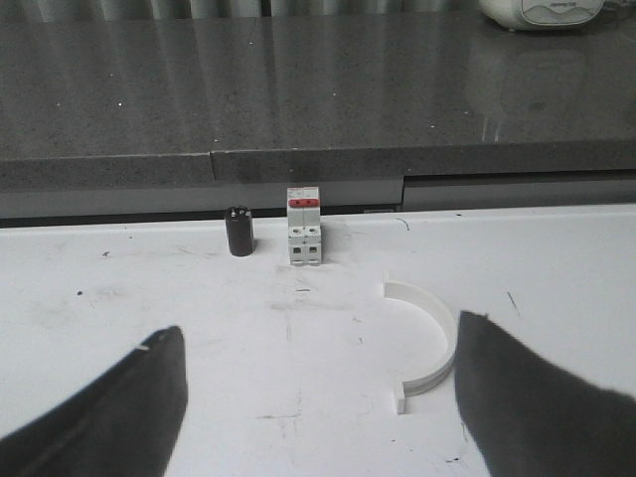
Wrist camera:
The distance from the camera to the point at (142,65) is 80.8cm.
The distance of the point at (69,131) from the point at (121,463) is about 61.1cm.
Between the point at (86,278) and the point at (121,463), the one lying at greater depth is the point at (86,278).
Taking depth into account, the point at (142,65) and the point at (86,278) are 42.6cm apart.
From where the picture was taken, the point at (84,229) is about 60.6cm away.
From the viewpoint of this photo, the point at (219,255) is 55.8cm away.
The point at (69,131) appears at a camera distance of 60.6cm.
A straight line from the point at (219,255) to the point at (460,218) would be 29.7cm long.
